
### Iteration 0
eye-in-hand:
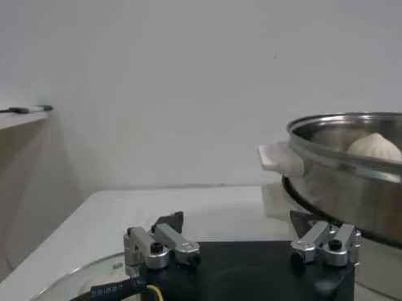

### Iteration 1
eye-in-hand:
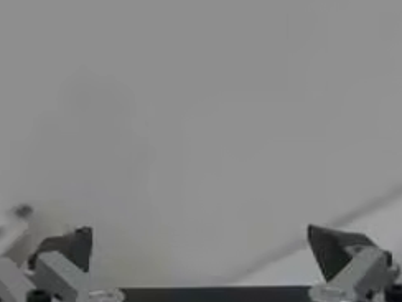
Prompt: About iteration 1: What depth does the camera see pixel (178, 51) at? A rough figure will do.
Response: 641 mm or so.

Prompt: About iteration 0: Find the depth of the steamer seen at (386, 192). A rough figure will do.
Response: Maybe 203 mm.

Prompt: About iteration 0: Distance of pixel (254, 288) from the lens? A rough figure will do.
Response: It's about 126 mm away.

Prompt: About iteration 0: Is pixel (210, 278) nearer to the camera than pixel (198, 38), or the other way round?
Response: Pixel (210, 278), it seems.

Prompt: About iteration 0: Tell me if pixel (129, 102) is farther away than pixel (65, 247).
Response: yes

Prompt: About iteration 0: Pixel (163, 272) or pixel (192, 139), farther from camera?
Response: Pixel (192, 139) lies farther out.

